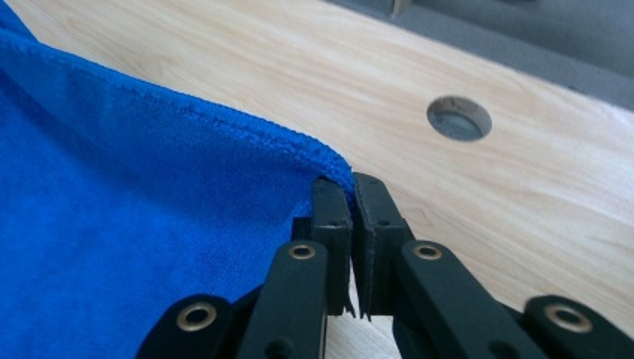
**How far would I have to move to get from the spot at pixel [144, 243] to the spot at pixel [364, 338] in a straight line in cm?**
12.6cm

**How far away from the viewer does the spot at pixel [522, 109] sit in cm?**
26.0cm

**What's the z-distance of the spot at pixel [455, 121] from the camera in cm?**
25.3cm

**Which lies at the greater depth: the spot at pixel [423, 117] or the spot at pixel [521, 183]?**
the spot at pixel [423, 117]

**Could you check which is nearer to the camera, the spot at pixel [435, 121] or the spot at pixel [144, 243]?**
the spot at pixel [144, 243]

**How far would I have to move to get from the spot at pixel [522, 109] to the spot at pixel [521, 183] in a straight line in cm?**
7.5cm

**I want to know how far the spot at pixel [364, 338] is from the camera. I need it in cm.**
16.8cm

